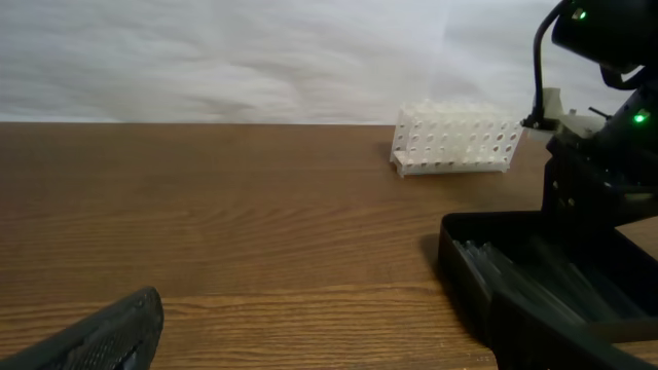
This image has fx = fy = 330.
From the fingertips, how far forward (along the gripper axis) is the white perforated rack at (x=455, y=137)? Answer in inches. Digits only. 14.7
Is the white perforated rack rightward of where the gripper currently is? Reply YES or NO. YES
